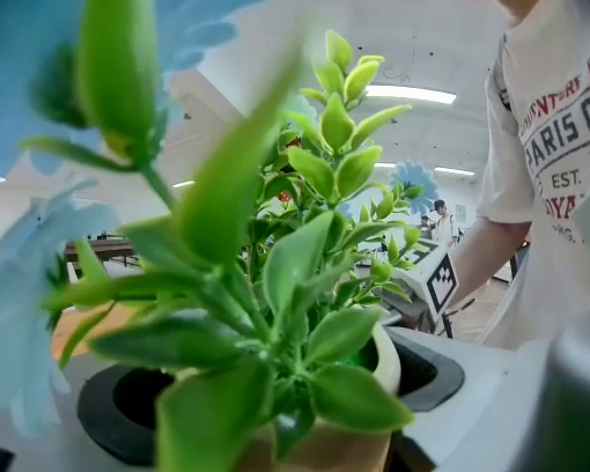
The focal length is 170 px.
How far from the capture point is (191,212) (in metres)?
0.058

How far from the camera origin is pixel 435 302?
0.474ft

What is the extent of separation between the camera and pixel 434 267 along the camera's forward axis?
0.148 m

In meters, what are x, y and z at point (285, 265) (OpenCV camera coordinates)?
(-0.005, 0.015, 0.085)

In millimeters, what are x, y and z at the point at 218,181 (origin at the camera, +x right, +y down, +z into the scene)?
(-27, -20, 58)

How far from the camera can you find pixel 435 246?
0.167m

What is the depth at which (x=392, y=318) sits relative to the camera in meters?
0.151

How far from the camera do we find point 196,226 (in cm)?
5.9

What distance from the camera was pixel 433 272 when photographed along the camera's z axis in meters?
0.147

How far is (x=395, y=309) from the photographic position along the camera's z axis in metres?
0.160

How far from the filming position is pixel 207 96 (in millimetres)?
1064
